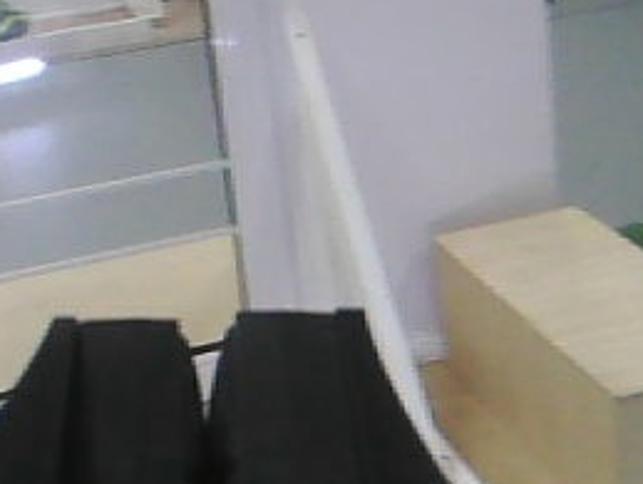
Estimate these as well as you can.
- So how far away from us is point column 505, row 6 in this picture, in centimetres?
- 183 centimetres.
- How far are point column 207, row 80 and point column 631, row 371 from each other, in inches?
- 26 inches.
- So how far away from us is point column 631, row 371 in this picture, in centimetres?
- 150 centimetres.
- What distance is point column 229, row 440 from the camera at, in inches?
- 4 inches.
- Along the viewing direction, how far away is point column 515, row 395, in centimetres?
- 173 centimetres.
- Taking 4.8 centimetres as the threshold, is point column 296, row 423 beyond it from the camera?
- Yes.
